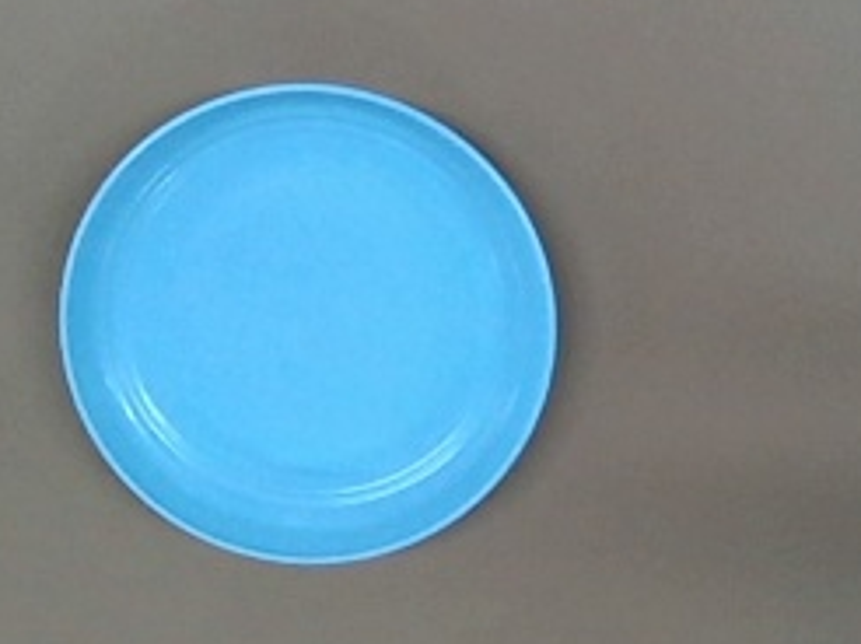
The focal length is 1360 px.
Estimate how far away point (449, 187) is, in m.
0.55
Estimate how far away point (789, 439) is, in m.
0.58
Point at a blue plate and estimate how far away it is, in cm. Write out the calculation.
Location: (306, 281)
Endpoints: (61, 323), (554, 323)
Span in the image = 554 - 61 = 493 px
Physical span: about 19.9 cm
Depth = focal length * physical span / span in the image = 1360 * 19.9 / 493 = 54.9 cm
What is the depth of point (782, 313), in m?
0.56
